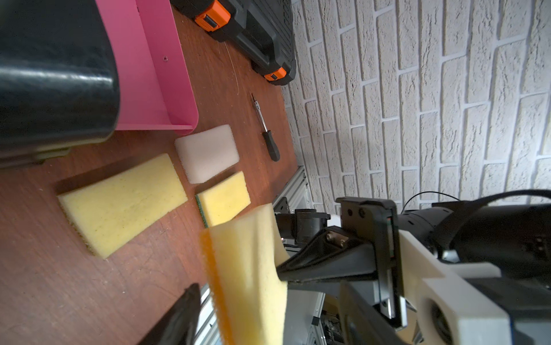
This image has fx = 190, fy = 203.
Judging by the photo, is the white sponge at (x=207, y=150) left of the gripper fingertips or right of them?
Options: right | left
left

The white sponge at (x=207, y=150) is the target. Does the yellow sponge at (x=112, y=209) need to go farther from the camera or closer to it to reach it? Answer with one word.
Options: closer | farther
farther

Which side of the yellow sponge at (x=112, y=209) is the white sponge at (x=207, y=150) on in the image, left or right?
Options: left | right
right

